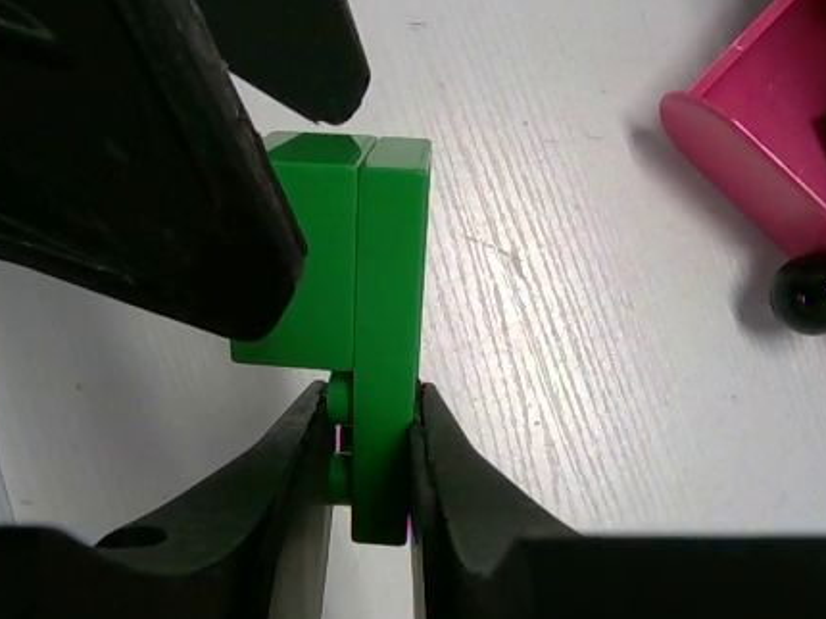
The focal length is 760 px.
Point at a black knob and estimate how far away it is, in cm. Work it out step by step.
Position in the image: (817, 287)
Edges: (816, 254), (816, 333)
Size in the image = 333 - 254 = 79 px
Actual size ≈ 2.8 cm
Distance from the camera = focal length × actual size / size in the image = 760 × 2.8 / 79 = 26.9 cm
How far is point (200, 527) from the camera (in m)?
0.078
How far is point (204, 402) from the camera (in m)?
0.283
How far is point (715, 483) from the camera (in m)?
0.290
